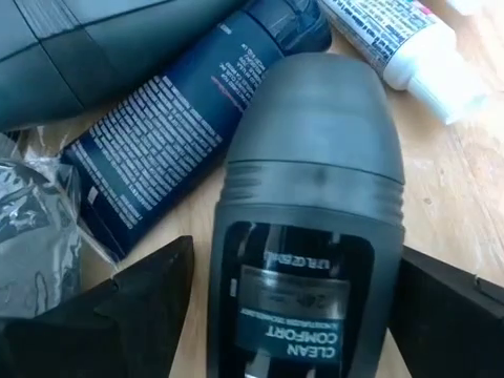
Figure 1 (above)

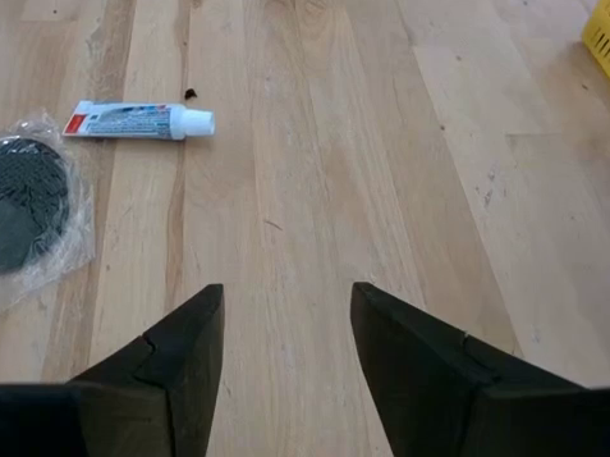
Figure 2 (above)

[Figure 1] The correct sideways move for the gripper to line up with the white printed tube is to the right.
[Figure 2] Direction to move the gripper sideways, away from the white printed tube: right.
